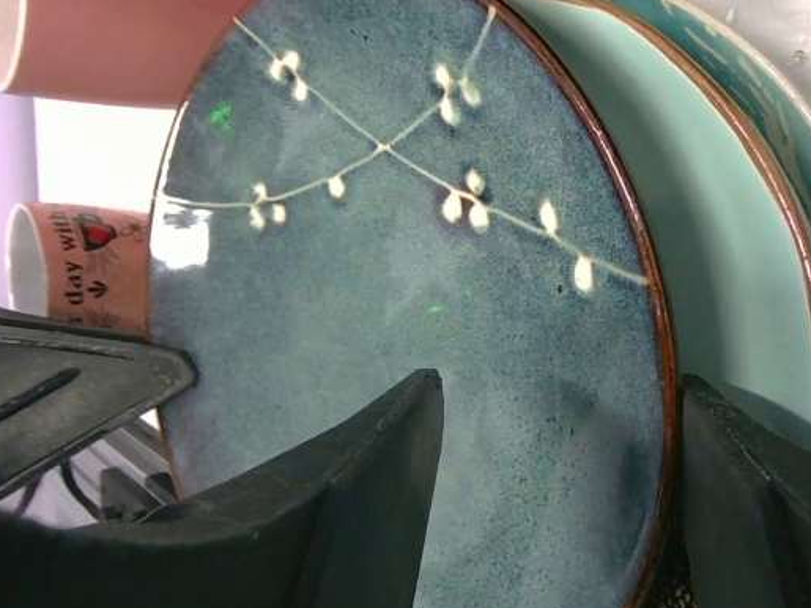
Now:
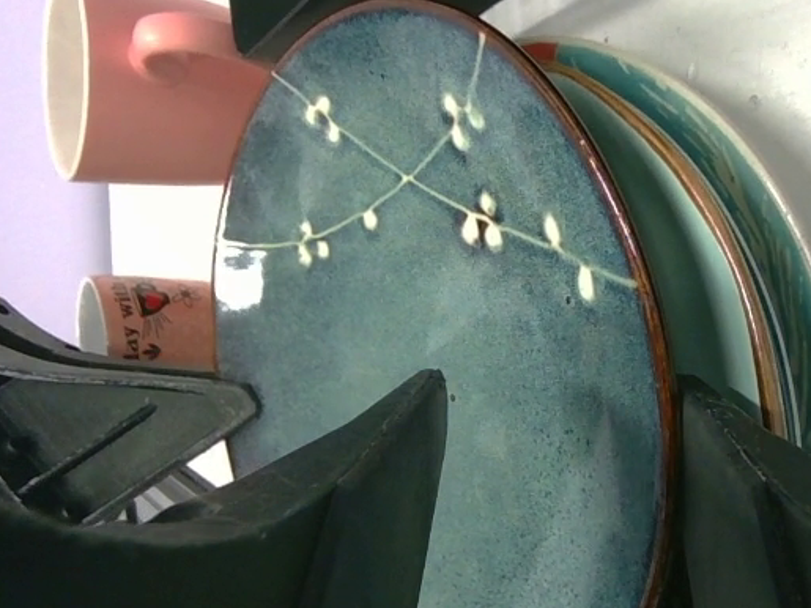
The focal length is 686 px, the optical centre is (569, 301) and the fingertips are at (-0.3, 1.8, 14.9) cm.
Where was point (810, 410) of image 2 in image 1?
out of view
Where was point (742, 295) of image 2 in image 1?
[805, 270]
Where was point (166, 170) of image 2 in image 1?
[114, 88]
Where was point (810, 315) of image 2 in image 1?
out of view
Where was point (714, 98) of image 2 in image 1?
[759, 49]
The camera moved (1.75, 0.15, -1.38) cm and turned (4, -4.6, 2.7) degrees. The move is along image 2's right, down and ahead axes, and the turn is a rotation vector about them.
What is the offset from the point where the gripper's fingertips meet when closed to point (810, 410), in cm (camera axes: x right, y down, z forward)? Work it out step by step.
Match in image 1: out of view, so can't triangulate
Depth ≈ 13.1 cm
Right of the camera = (x - centre x) · depth / focal length = (810 - 569) · 13.1 / 686 = 4.6 cm
Down from the camera = (y - centre y) · depth / focal length = (410 - 301) · 13.1 / 686 = 2.1 cm
From the fingertips = (right, down, depth) - fingertips = (4.6, 2.1, 13.1) - (-0.3, 1.8, 14.9) = (4.9, 0.3, -1.8) cm
Between the fingers? maybe
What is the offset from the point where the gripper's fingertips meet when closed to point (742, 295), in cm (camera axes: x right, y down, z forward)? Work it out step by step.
Match in image 1: (805, 270)
Lens distortion: small
Without the rotation = (805, 270) rotated by (-4, 4.6, -2.7) degrees = (867, 305)
Shift in x = 867 - 742 = 125 px
Pixels from centre = 867 - 569 = 298 px
Depth = (focal length · move right - pixels from centre · move ahead) / shift = (686 · 1.75 - 298 · (-1.38)) / 125 = (1200.5 - (-411.24)) / 125 = 1611.74 / 125 = 12.9 cm
Right of the camera = (x - centre x) · depth / focal length = (742 - 569) · 12.9 / 686 = 3.3 cm
Down from the camera = (y - centre y) · depth / focal length = (295 - 301) · 12.9 / 686 = -0.1 cm
From the fingertips = (right, down, depth) - fingertips = (3.3, -0.1, 12.9) - (-0.3, 1.8, 14.9) = (3.6, -1.9, -2.0) cm
Between the fingers? no
